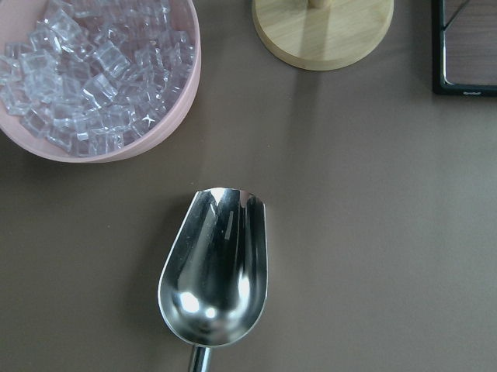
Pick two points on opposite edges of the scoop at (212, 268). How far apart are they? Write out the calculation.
Physical span ≈ 14.3 cm
Edges: (212, 188), (212, 347)
Apparent span = 347 - 188 = 159 px
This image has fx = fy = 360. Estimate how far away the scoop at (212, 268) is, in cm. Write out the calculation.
Distance = focal length × physical span / apparent span = 360 × 14.3 / 159 = 32.4 cm
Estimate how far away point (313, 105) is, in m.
0.374
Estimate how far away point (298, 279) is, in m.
0.348
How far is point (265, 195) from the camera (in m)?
0.364
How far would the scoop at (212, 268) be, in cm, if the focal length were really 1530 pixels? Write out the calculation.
Distance = focal length × physical span / apparent span = 1530 × 14.3 / 159 = 137.6 cm
